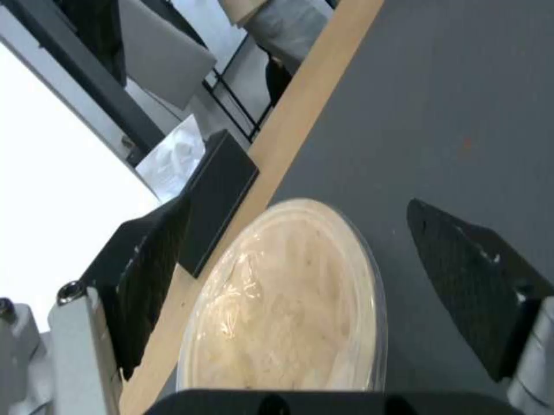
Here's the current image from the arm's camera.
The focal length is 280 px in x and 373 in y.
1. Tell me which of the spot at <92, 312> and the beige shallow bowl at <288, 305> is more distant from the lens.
the beige shallow bowl at <288, 305>
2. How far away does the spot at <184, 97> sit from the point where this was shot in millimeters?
1918 millimeters
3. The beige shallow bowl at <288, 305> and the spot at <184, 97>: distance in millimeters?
1913 millimeters
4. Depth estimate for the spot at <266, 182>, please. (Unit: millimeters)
489 millimeters
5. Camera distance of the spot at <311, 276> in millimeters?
209 millimeters
